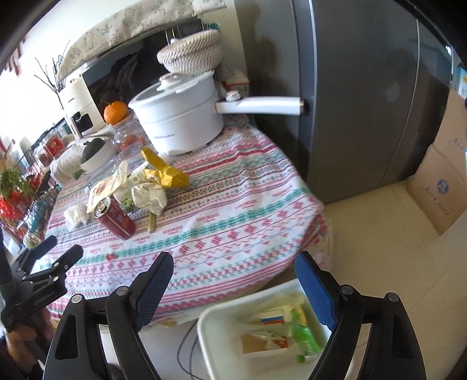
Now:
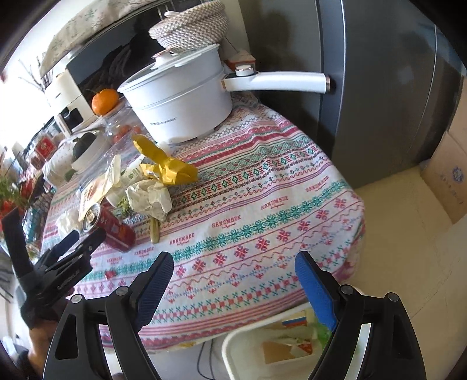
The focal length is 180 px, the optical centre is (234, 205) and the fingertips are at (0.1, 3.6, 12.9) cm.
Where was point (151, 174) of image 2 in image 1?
[152, 178]
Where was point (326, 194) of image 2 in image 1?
[288, 198]
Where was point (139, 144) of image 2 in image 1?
[145, 153]
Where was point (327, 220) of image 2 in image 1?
[285, 218]
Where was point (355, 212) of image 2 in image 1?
[309, 212]
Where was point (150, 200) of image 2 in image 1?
[150, 197]
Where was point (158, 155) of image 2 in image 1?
[159, 163]
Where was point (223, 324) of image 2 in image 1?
[198, 296]
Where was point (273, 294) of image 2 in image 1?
[238, 272]
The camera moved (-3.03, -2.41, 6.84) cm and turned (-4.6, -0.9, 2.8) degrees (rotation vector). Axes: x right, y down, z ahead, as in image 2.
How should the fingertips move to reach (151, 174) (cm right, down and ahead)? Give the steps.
Match in image 1: (152, 178)
Lens distortion: small
With the camera's turn undone = (152, 178) rotated by (4.6, 0.9, -2.8) degrees = (153, 167)
Shift in y = 167 - 174 = -7 px, too small to triangulate
Depth: about 25.3 cm
Right of the camera: about -12.9 cm
Down from the camera: about -4.7 cm
Offset = (right, down, depth) - fingertips = (-12.9, -4.7, 25.3) - (0.1, 3.6, 12.9) = (-13.0, -8.3, 12.4) cm
Would closing now pinch that exact spot? no
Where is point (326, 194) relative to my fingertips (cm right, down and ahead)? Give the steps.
Match in image 1: (288, 198)
Lens distortion: too large to triangulate
Depth: about 21.9 cm
Right of the camera: about 12.2 cm
Down from the camera: about -1.4 cm
Offset = (right, down, depth) - fingertips = (12.2, -1.4, 21.9) - (0.1, 3.6, 12.9) = (12.1, -5.0, 9.0) cm
Would closing now pinch that exact spot? no
